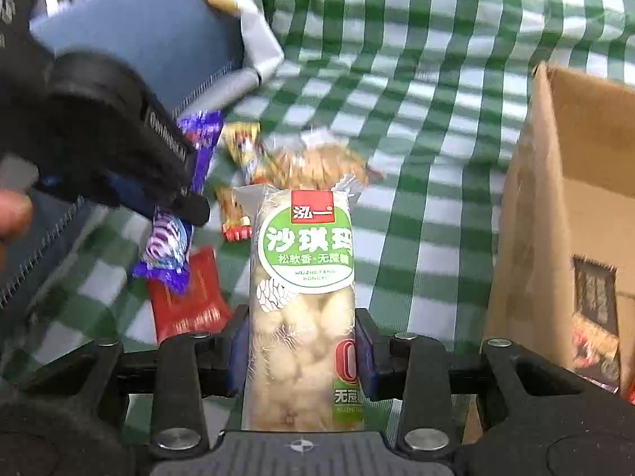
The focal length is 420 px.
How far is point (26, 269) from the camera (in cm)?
26.4
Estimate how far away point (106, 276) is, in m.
0.280
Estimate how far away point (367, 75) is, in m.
0.535
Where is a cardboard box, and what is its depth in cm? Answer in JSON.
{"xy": [621, 179], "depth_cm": 31.2}
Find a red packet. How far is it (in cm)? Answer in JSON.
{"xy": [195, 311], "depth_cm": 27.4}
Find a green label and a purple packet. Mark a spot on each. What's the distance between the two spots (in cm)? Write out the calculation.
Green label: at (308, 258), depth ~ 13.8 cm
Purple packet: at (164, 260), depth ~ 23.6 cm
Gap across the image ~ 8.3 cm
Depth gap = 23.6 - 13.8 = 9.8 cm
Distance = sqrt(gap across the image**2 + depth gap**2) = sqrt(8.3**2 + 9.8**2) = 12.8 cm
